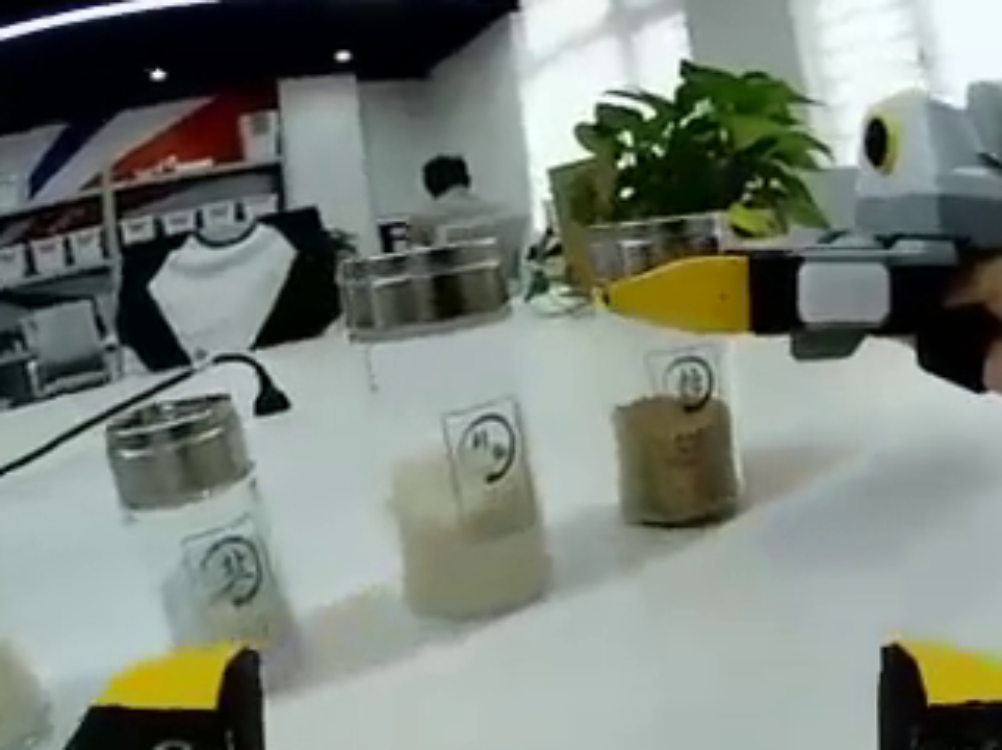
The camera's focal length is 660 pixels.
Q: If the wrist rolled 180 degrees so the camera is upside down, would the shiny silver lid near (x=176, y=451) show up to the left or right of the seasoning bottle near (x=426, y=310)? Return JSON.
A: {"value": "right"}
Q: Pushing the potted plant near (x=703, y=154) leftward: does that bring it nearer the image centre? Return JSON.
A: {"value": "yes"}
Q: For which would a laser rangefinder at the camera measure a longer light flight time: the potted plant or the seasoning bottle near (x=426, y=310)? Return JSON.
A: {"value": "the potted plant"}
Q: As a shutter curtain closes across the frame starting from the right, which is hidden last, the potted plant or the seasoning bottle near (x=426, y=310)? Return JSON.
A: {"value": "the seasoning bottle"}
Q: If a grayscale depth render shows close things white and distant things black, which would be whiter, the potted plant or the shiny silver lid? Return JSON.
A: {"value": "the shiny silver lid"}
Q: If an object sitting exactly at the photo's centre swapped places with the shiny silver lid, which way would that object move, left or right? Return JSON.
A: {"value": "left"}
